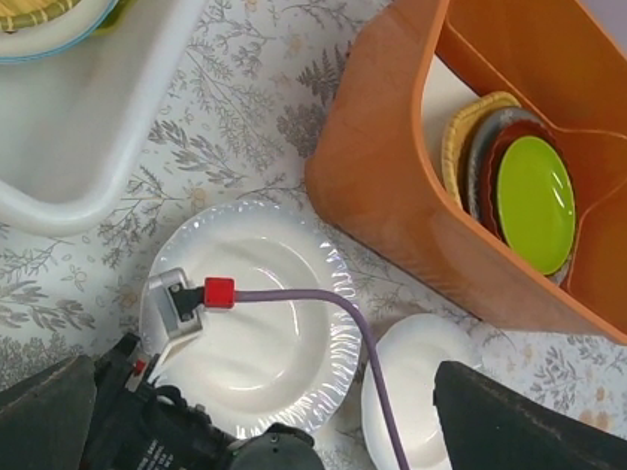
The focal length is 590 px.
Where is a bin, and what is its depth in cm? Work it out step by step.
Position in the image: (494, 12)
Endpoints: (439, 292), (604, 32)
Apparent span = √((604 - 439)² + (292 - 32)²) = 308 px
Actual span ≈ 29.4 cm
Depth = focal length × actual span / apparent span = 590 × 29.4 / 308 = 56.3 cm
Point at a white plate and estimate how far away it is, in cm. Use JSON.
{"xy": [269, 363], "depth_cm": 51.9}
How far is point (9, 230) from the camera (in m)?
0.424
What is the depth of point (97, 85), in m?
0.444
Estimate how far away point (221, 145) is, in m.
0.521
